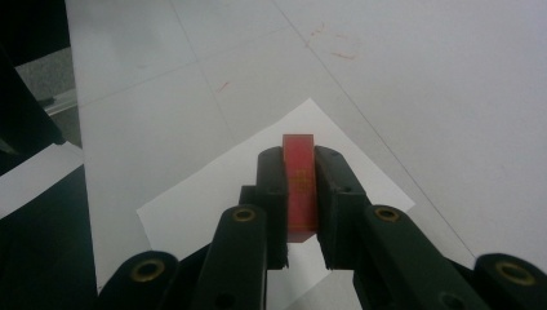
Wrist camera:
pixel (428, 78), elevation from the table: 0 centimeters
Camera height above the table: 17 centimeters
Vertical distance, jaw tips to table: 7 centimeters
